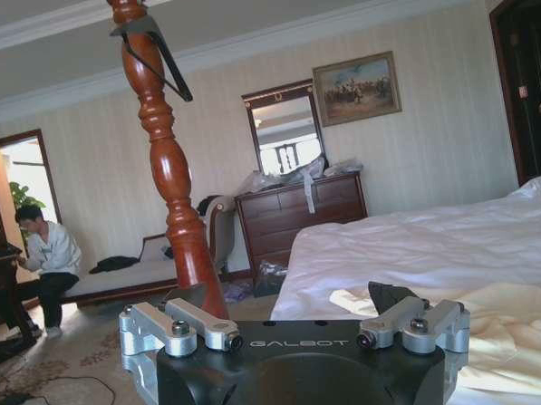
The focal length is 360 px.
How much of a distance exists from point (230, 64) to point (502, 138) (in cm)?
284.9

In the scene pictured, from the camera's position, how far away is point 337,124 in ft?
12.12

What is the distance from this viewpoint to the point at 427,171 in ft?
11.91

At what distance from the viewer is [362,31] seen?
11.887 feet

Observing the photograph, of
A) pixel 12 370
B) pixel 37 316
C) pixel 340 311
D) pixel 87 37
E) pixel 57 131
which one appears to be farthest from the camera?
pixel 57 131

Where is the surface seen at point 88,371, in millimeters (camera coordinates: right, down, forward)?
(-1127, 1044, 2171)

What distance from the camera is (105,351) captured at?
2.47 m

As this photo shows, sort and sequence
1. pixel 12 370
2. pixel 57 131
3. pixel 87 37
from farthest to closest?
pixel 57 131
pixel 87 37
pixel 12 370

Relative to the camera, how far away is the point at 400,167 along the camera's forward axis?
12.003 ft

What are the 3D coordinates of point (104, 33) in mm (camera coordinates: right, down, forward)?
(-1428, -1451, 3066)

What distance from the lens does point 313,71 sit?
3.69 metres

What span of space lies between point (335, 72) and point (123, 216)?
2.76m

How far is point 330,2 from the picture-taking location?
341.4 cm

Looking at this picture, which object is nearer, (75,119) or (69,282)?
(69,282)

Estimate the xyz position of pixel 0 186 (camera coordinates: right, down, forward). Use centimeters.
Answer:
(-330.6, -19.9, 432.2)

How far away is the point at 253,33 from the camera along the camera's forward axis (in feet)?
12.15

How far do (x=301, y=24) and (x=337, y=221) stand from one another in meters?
2.05

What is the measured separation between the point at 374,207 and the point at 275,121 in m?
1.36

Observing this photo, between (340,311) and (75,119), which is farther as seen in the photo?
(75,119)

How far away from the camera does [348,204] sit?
10.690 feet

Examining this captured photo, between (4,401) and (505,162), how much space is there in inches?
173.49

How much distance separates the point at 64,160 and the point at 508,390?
14.875 feet

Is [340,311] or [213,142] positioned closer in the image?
[340,311]
